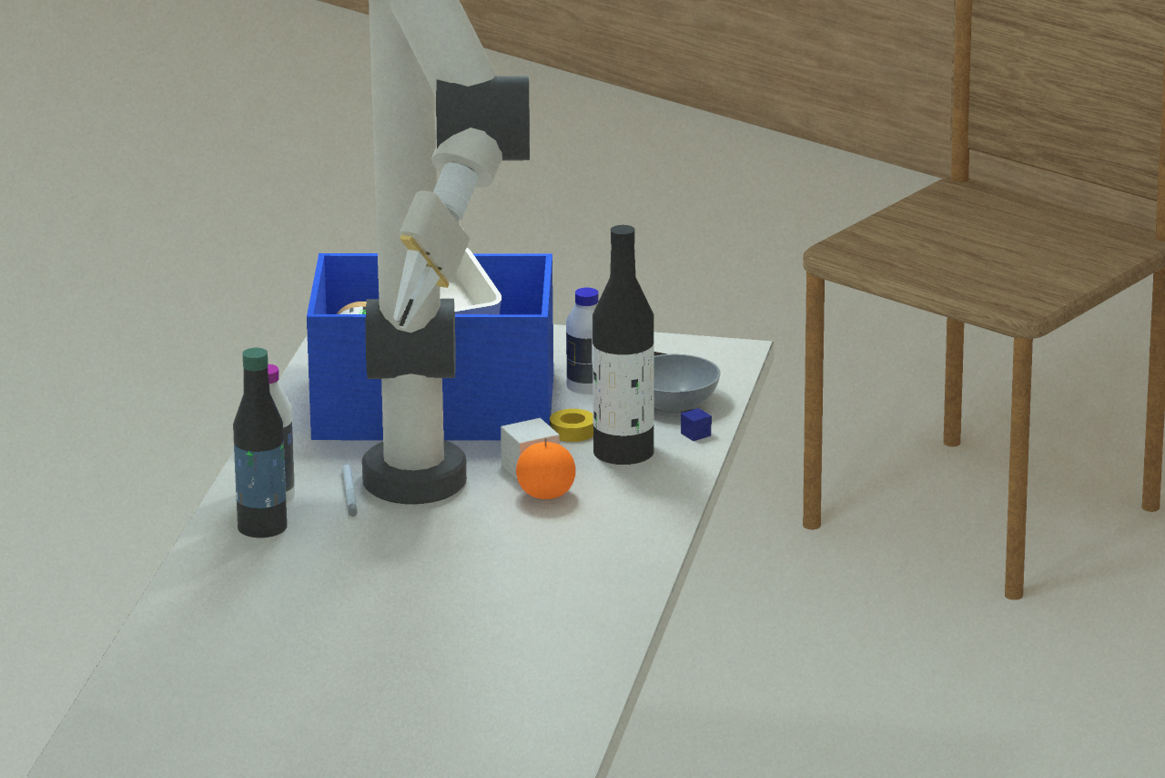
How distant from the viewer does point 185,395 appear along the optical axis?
24.392 feet

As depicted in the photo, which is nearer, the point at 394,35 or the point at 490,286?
the point at 394,35

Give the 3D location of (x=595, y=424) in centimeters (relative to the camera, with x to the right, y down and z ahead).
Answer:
(1.6, 4.4, 556.6)

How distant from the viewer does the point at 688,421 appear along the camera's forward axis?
562.2 centimetres

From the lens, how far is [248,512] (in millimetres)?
5379

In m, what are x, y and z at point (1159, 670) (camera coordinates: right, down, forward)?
(0.843, 0.412, 6.543)

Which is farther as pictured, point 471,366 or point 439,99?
point 471,366

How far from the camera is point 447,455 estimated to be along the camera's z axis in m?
5.51

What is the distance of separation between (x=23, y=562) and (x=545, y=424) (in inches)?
62.43

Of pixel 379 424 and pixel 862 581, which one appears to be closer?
pixel 379 424

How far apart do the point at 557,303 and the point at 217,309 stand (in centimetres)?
59.0

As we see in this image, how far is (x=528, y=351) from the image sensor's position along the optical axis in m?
5.58

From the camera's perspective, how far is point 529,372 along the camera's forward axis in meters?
5.59

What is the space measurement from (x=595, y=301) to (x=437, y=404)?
1.151ft

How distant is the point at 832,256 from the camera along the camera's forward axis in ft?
22.24

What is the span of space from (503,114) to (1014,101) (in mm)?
1981

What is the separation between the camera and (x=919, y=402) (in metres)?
7.39
